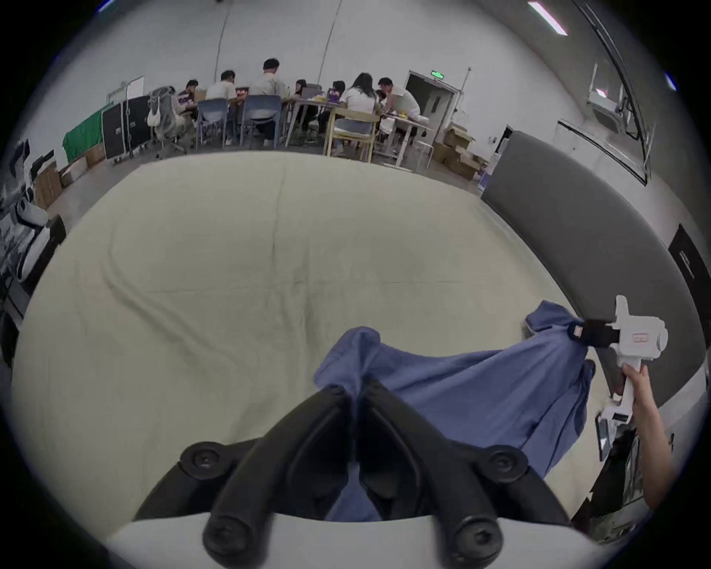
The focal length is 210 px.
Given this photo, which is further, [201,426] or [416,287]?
[416,287]

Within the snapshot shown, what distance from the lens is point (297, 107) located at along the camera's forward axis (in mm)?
2206

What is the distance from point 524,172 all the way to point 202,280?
1337 mm

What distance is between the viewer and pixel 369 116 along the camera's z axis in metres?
1.86

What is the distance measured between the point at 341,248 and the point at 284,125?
116.18 inches

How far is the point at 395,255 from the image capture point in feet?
1.48

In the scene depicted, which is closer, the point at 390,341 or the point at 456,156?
the point at 390,341

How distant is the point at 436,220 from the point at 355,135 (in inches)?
83.01

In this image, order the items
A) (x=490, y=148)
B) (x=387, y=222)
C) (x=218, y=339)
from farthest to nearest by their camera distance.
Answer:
(x=490, y=148) > (x=387, y=222) > (x=218, y=339)

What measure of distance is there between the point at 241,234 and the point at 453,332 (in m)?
0.45

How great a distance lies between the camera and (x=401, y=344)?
1.010 ft

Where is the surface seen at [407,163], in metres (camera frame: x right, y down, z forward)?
(0.939, -2.209, 3.346)

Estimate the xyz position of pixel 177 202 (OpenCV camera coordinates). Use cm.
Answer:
(-50.4, -23.5, 42.3)

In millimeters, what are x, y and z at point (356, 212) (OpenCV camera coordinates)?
(2, -194, 538)

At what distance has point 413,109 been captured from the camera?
2387 mm

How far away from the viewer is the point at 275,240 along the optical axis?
397 mm

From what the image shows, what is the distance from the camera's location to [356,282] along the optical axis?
0.37 m

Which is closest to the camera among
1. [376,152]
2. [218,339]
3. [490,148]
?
[218,339]

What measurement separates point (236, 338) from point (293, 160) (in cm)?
77.4

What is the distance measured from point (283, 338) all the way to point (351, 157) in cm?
311.6

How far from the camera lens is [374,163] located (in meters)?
2.77

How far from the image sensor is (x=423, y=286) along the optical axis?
407 millimetres

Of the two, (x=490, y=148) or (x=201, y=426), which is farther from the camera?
(x=490, y=148)
